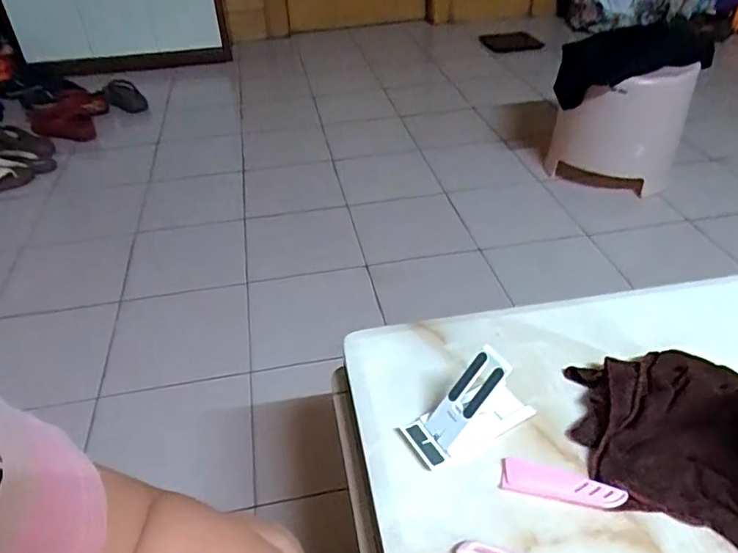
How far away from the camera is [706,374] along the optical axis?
0.53 meters

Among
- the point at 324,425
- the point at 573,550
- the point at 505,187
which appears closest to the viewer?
the point at 573,550

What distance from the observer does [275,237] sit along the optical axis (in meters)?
1.67

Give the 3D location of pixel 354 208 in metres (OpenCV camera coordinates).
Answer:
(-0.042, -0.200, 1.661)

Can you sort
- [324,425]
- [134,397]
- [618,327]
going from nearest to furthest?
1. [618,327]
2. [324,425]
3. [134,397]

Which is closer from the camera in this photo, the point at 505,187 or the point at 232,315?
the point at 232,315

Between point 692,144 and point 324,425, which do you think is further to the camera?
point 692,144

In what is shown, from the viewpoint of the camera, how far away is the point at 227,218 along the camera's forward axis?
1610 mm

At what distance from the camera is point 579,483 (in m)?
0.47

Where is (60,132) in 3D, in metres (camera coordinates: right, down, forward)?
(-1.102, -0.515, 2.014)

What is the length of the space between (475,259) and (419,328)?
902mm

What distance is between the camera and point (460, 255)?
1.49 m

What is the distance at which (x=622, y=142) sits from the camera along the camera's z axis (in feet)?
5.29

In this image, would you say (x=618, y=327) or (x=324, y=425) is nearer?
(x=618, y=327)

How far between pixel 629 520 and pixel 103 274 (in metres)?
1.39

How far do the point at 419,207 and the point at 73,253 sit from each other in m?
0.95

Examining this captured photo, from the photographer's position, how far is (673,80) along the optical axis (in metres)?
1.51

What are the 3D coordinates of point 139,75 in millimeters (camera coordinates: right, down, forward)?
(-1036, -904, 2541)

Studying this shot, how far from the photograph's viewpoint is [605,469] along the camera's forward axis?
0.48 meters

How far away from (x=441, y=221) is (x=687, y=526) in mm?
1223

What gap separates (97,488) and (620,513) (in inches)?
15.25

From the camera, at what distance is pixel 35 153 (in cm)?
174.7

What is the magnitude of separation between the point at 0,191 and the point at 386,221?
115.1cm
